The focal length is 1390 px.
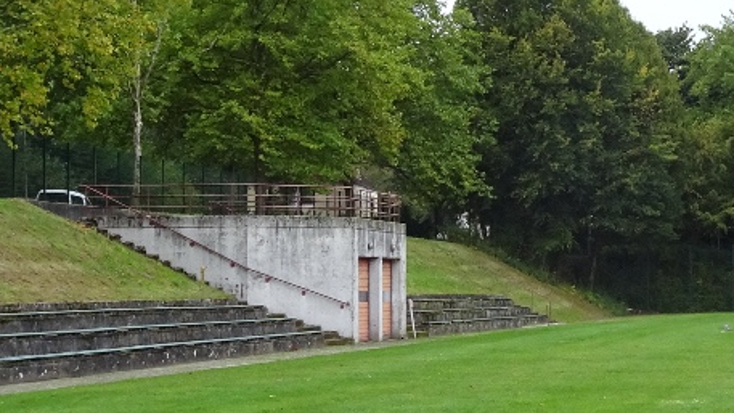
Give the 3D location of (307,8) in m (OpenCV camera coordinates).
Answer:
(-1.89, -6.28, 44.45)

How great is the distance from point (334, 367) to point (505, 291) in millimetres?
30931

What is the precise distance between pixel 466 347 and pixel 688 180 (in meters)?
39.0

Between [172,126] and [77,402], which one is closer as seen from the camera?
[77,402]

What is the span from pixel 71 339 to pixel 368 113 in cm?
2391

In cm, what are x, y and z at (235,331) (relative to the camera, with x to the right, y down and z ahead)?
(-295, 281, 3109)

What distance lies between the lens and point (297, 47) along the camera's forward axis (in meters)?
43.8

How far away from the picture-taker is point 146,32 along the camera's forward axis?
3693cm

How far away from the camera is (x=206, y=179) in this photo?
174 ft

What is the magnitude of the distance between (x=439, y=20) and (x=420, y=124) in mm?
5359

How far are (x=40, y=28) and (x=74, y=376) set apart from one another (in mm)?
13336

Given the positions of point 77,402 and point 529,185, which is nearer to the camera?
point 77,402

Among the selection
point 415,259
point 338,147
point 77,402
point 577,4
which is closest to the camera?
point 77,402

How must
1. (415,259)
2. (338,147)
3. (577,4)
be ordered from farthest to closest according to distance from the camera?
(577,4)
(415,259)
(338,147)

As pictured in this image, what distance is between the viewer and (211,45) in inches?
1747

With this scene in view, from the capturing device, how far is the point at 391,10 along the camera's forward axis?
48.9 metres

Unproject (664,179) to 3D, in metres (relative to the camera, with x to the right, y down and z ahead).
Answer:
(13.68, -1.25, 64.15)

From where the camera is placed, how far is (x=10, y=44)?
34.2 metres

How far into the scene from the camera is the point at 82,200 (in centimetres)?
4414

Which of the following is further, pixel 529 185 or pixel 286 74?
pixel 529 185

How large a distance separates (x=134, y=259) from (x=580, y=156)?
31.0 metres

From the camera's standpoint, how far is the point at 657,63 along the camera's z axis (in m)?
69.0

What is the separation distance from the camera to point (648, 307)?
6725 centimetres
